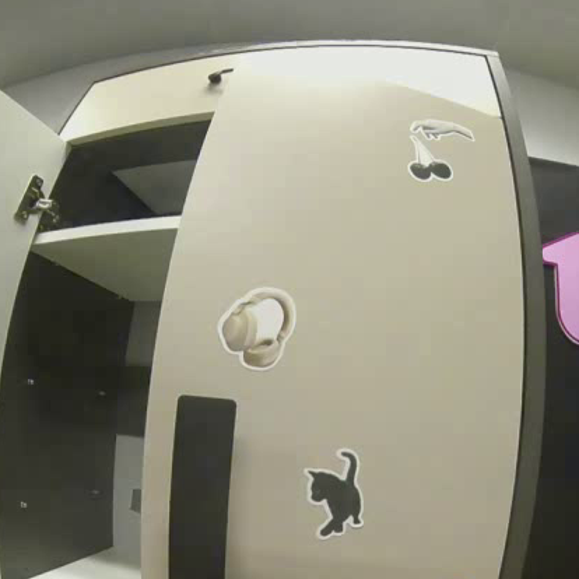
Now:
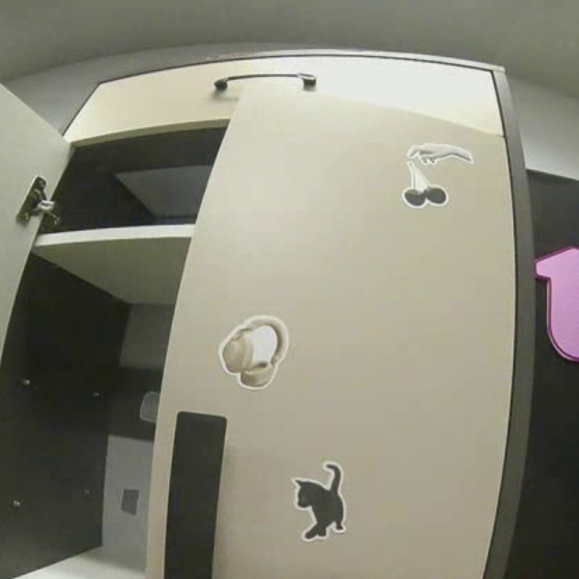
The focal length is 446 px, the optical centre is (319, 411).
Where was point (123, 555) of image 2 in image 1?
[131, 556]
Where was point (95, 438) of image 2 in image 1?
[103, 438]
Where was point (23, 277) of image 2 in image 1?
[22, 276]
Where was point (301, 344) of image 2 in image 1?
[307, 321]
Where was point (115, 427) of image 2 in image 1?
[122, 426]
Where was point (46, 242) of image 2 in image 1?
[46, 240]
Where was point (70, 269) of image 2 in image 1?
[71, 267]
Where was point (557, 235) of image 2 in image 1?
[561, 221]
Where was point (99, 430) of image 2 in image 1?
[107, 429]
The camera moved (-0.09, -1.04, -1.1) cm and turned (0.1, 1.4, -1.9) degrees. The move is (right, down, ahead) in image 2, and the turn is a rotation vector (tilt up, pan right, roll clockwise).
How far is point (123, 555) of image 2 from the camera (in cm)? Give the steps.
Same point in image 1: (131, 556)
Lens distortion: too large to triangulate
Estimated depth ~ 56.1 cm
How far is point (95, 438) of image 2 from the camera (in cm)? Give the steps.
Same point in image 1: (103, 438)
Lens distortion: too large to triangulate
Estimated depth ~ 55.9 cm
